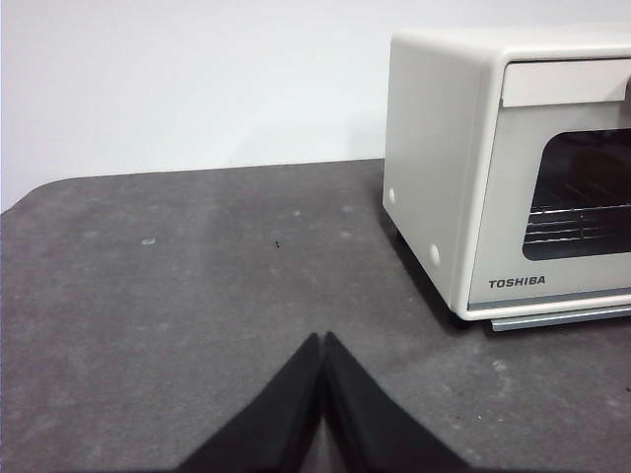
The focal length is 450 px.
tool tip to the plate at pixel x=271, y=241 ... No plate visible
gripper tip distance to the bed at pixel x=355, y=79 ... No bed in view
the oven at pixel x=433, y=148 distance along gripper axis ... 23.0 centimetres
